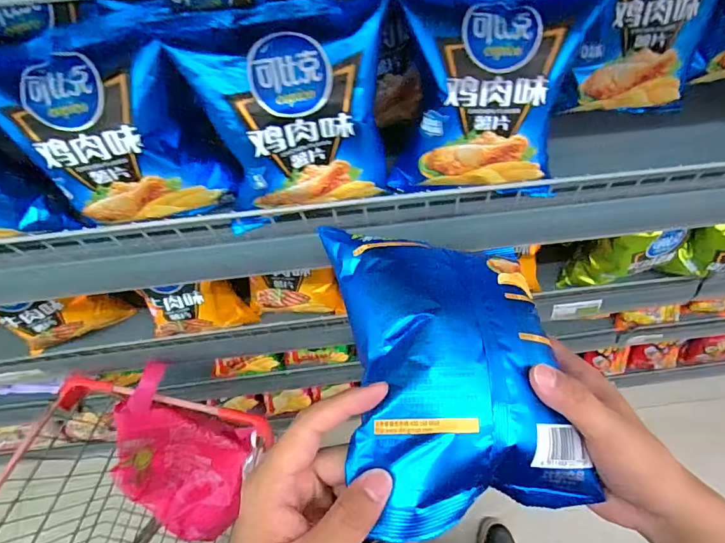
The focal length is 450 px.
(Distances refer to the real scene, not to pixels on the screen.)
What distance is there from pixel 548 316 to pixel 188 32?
650mm

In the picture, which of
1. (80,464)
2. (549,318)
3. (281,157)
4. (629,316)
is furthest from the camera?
(629,316)

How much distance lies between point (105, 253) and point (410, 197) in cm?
30.7

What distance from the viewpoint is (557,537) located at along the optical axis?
47.34 inches

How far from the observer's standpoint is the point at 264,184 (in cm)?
37.1

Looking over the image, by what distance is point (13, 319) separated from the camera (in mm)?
635

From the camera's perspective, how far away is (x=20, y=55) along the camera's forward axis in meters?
0.335

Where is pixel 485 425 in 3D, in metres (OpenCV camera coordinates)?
(0.065, 0.081, 0.232)

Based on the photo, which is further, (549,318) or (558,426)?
(549,318)

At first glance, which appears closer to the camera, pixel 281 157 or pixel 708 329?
pixel 281 157

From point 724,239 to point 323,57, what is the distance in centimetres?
58.5

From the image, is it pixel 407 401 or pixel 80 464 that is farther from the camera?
pixel 80 464

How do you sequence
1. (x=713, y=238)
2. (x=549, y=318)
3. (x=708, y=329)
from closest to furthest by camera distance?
(x=713, y=238)
(x=549, y=318)
(x=708, y=329)

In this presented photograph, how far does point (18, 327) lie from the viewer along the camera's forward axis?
645mm

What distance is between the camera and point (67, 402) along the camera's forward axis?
29.94 inches

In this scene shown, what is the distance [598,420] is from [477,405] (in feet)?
0.238

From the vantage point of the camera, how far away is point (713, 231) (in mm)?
573

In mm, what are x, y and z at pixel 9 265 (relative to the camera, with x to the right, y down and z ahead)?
(-345, -6, 463)

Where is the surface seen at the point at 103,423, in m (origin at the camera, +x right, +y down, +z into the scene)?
(-0.481, 0.284, 0.871)

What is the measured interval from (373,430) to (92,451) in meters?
0.851

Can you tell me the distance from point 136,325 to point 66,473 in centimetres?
28.6

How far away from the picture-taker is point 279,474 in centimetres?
22.5

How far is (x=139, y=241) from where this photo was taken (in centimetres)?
45.2
